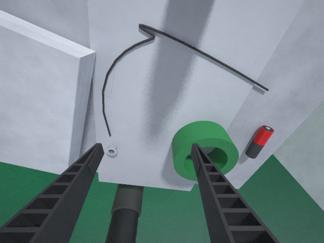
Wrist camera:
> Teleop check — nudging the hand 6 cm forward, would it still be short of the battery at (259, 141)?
yes
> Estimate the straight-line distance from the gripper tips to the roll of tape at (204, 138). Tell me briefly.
About 12.7 cm from the roll of tape at (204, 138).
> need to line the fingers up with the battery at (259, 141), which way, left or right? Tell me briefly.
Right, that's it.
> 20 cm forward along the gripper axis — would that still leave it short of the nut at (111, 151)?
no
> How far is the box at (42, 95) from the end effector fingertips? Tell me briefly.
Around 15.9 cm to the box at (42, 95).
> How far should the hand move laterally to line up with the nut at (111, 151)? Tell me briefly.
Roughly 9.1 cm left for the nut at (111, 151).
